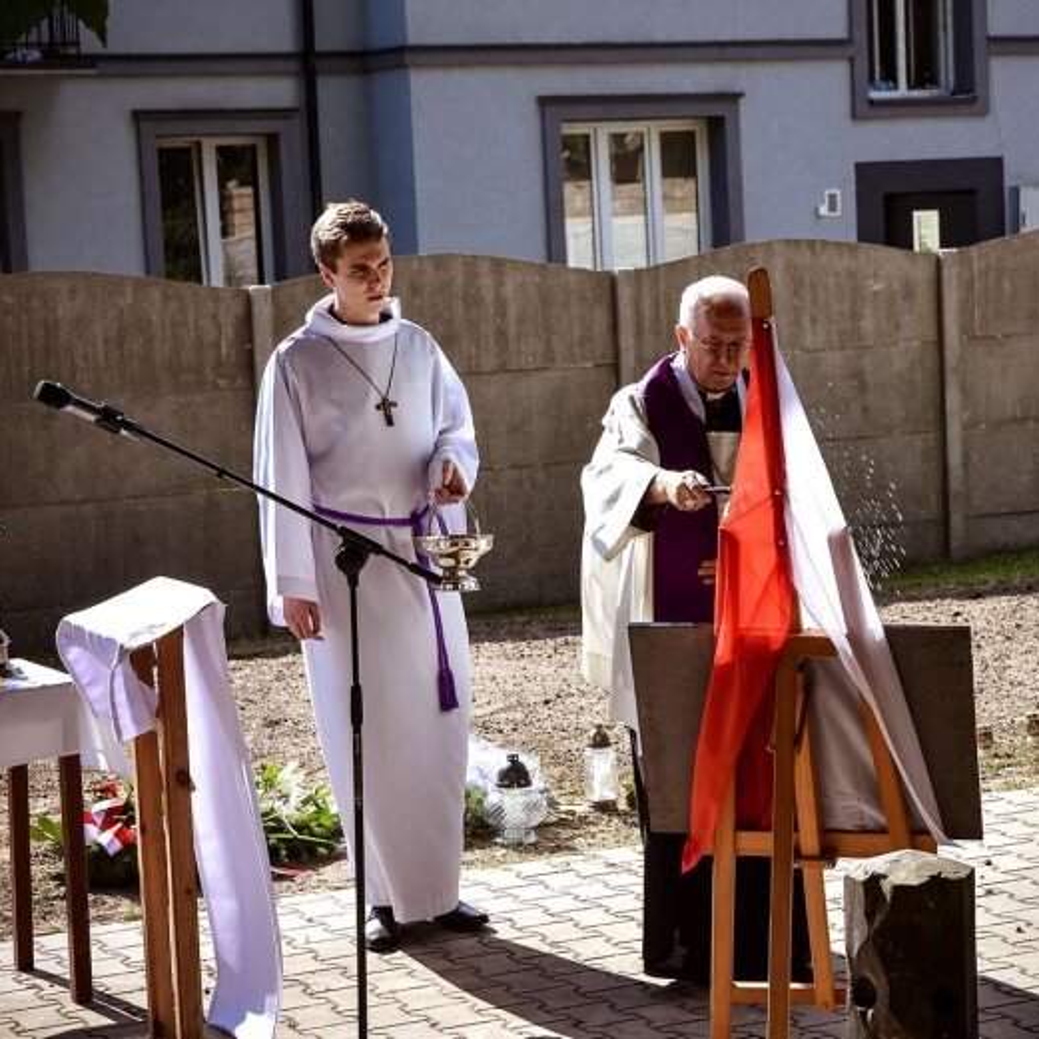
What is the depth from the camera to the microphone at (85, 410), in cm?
523.4
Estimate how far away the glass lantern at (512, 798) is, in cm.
884.4
